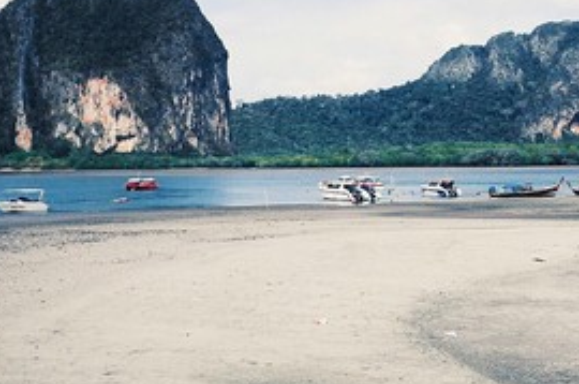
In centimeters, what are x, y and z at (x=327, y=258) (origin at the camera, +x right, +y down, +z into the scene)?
(119, 207, 3050)

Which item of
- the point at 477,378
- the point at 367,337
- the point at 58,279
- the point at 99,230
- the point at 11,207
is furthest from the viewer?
the point at 11,207

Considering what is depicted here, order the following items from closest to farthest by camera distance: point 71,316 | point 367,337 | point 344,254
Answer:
point 367,337 → point 71,316 → point 344,254

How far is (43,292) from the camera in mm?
23610

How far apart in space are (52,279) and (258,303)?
7638mm

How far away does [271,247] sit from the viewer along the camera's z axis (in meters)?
35.0

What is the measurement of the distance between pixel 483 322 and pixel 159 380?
669 centimetres

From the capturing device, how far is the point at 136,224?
174ft

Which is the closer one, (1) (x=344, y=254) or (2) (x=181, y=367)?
(2) (x=181, y=367)

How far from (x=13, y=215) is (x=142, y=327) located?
53.6 meters

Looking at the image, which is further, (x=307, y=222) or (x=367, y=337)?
(x=307, y=222)

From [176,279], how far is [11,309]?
5500 mm

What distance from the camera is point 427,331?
17.0 metres

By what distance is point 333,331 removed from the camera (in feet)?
56.8

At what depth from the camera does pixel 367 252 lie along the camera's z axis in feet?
106

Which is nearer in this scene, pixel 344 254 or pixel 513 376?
pixel 513 376

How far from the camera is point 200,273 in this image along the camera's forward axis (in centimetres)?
2695

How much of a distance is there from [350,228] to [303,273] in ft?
61.9

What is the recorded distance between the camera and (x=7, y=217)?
65275 mm

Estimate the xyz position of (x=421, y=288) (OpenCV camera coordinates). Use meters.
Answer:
(3.07, 2.25, 22.63)

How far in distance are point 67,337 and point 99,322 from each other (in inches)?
61.6

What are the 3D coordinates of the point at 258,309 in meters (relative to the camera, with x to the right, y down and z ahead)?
(-0.60, 2.39, 20.07)

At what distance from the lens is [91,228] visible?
163 feet
